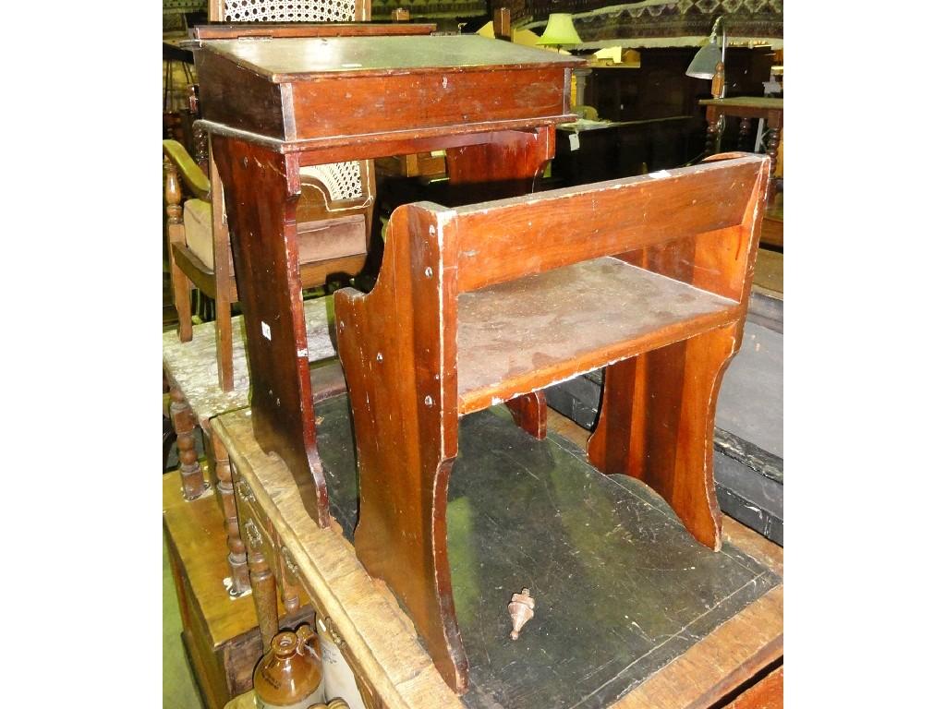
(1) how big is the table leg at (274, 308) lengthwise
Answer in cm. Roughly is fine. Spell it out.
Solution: sixty centimetres
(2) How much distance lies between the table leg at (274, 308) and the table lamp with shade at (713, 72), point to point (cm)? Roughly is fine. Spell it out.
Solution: two hundred fifty centimetres
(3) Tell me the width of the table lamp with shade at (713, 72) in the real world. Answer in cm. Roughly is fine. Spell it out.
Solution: thirteen centimetres
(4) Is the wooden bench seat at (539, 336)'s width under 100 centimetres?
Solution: yes
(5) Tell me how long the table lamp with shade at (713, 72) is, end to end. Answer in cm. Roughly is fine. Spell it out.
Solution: forty-seven centimetres
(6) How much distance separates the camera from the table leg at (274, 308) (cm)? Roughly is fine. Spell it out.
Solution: one hundred fifty-two centimetres
